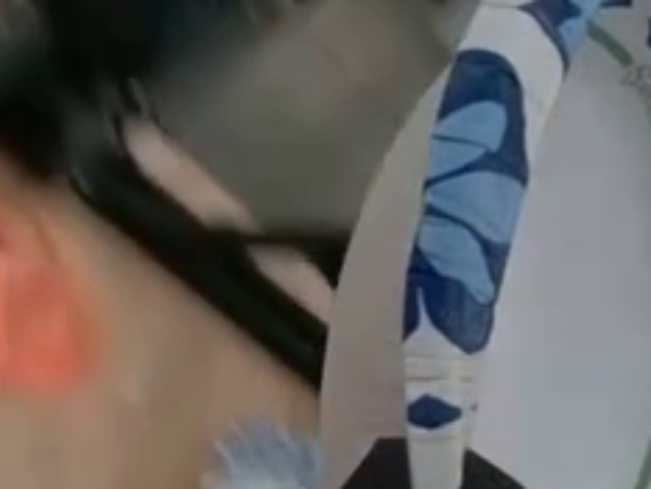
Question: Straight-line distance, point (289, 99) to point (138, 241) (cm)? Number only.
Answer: 342.0

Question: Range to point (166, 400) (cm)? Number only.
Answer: 62.7

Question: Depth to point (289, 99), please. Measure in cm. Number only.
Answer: 408.8

